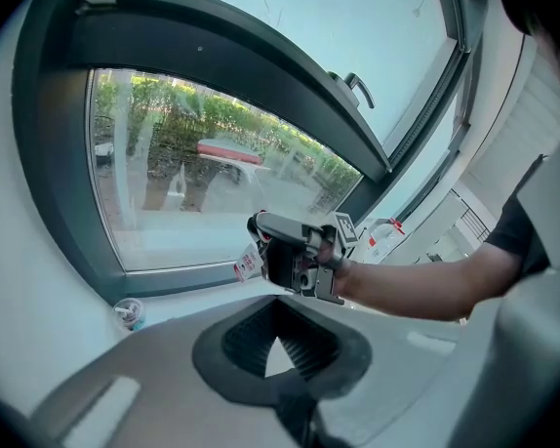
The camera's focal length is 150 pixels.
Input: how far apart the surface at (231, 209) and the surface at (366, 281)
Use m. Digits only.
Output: 0.405
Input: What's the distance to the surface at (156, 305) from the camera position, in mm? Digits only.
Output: 383
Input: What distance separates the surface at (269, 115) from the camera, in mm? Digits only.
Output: 285
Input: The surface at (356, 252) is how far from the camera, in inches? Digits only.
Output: 31.0
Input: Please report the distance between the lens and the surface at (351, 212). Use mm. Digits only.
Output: 679
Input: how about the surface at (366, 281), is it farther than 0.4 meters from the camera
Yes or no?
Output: no
